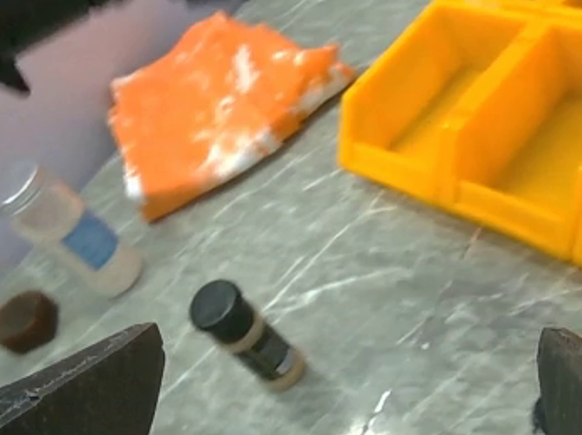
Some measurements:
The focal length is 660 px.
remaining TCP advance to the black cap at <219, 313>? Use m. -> Still 0.176 m.
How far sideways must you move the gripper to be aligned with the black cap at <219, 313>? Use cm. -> That's 9.7 cm left.
